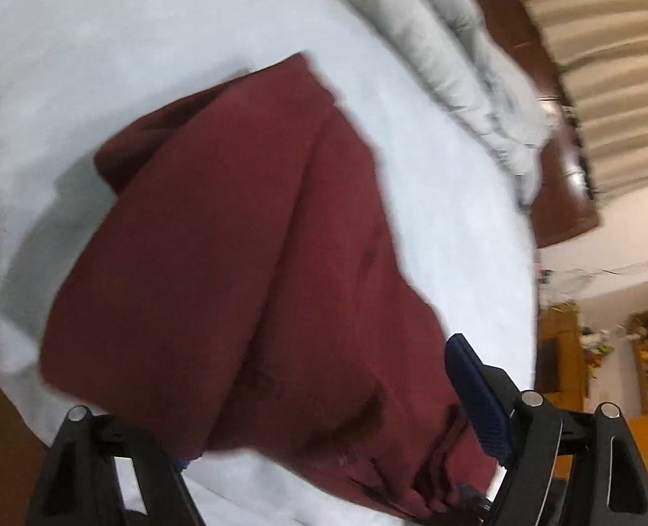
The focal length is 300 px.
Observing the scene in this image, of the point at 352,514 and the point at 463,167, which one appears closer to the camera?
the point at 352,514

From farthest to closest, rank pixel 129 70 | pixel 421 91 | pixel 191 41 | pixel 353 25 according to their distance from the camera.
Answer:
pixel 421 91
pixel 353 25
pixel 191 41
pixel 129 70

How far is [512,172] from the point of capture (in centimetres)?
116.3

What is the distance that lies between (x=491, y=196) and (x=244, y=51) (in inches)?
35.54

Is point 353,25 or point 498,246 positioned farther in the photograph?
point 498,246

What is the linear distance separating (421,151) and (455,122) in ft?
1.386

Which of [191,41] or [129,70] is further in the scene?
[191,41]

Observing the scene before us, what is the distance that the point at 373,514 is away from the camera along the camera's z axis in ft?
0.666

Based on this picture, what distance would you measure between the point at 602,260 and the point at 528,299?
4.215ft

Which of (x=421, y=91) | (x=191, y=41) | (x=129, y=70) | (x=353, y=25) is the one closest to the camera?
(x=129, y=70)

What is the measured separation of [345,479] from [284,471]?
52 millimetres

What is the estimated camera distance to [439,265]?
402 mm

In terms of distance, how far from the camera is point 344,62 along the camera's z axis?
0.313 meters

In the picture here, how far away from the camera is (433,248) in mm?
393

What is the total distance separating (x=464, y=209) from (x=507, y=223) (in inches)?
22.78

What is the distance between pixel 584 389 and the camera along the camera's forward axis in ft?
4.620

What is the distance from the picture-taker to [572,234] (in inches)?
62.37

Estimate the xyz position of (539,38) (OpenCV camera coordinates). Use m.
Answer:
(1.215, -1.289, 1.048)

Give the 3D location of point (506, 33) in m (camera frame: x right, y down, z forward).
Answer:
(1.021, -1.312, 1.125)

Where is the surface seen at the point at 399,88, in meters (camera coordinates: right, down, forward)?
(0.123, -0.294, 0.443)

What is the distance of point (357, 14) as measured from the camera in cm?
38.8

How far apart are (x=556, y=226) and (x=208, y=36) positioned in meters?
2.201

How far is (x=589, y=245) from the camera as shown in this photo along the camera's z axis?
1.554 meters
